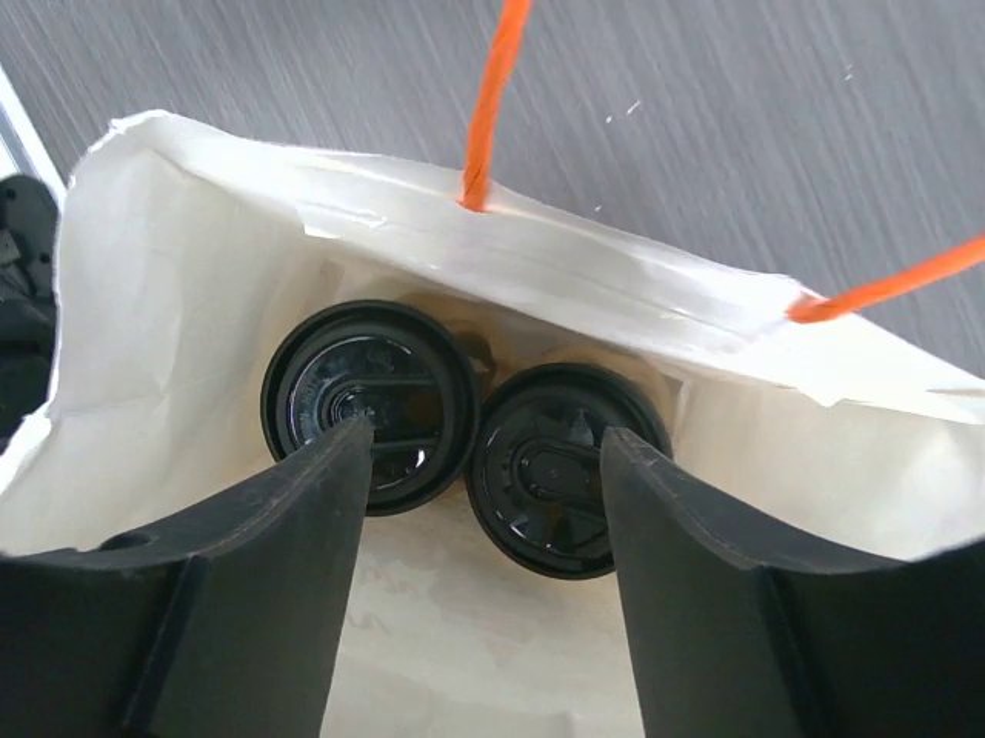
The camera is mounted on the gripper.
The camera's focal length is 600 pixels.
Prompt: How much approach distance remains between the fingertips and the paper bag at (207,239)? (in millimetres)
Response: 28 millimetres

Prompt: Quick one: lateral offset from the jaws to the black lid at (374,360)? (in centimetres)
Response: Left: 4.3 centimetres

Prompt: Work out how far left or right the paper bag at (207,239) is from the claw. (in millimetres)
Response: Left: 63 millimetres

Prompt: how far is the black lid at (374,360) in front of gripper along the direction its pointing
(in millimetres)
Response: 67 millimetres

